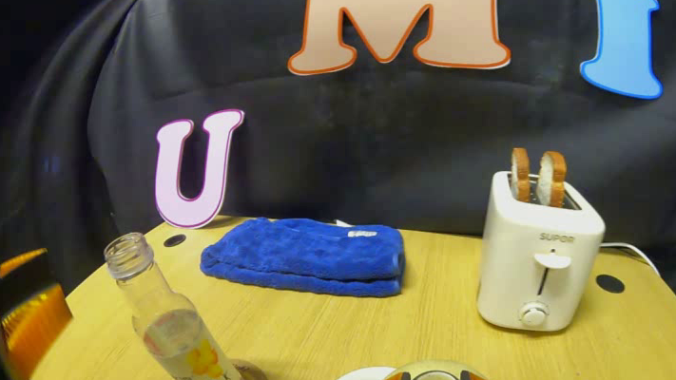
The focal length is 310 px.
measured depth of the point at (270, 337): 335 mm
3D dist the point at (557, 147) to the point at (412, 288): 365 mm
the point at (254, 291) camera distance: 439 mm
